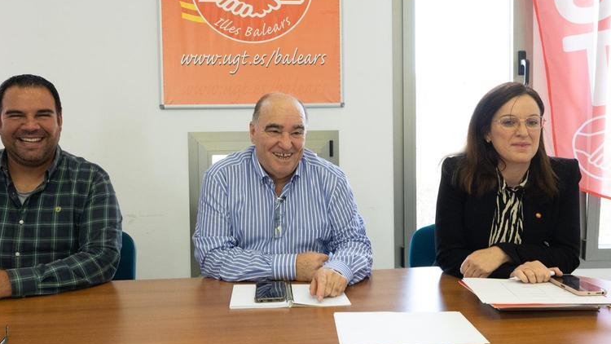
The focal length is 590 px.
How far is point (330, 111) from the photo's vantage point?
3062 millimetres

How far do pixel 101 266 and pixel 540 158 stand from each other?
1580mm

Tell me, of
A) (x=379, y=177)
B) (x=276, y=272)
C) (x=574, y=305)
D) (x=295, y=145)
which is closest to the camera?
(x=574, y=305)

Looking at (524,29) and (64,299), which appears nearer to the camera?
(64,299)

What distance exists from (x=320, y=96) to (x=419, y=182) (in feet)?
2.39

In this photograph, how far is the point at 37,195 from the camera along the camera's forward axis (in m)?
2.07

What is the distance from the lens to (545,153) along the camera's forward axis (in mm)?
2208

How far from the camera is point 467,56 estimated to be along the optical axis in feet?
10.6

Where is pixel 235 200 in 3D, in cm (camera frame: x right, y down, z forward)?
(-26, 10, 221)

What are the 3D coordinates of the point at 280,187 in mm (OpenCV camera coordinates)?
(-99, 59, 2322)

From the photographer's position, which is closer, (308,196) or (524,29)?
(308,196)

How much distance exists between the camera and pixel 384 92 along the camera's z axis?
309cm

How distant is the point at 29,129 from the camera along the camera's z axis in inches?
82.2

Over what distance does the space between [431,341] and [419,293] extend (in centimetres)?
40

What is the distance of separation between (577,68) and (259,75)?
1.63 m

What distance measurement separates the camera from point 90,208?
2.06m

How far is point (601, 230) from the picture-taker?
3388mm

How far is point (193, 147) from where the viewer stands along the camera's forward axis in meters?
2.99

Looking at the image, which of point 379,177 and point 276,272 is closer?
point 276,272

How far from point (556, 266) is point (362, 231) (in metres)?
0.67

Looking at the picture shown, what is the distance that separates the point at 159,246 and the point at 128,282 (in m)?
1.15

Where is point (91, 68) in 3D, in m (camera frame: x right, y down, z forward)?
(-1.06, -0.51, 2.89)

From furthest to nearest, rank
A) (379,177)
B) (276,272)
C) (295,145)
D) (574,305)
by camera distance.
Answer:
(379,177) → (295,145) → (276,272) → (574,305)
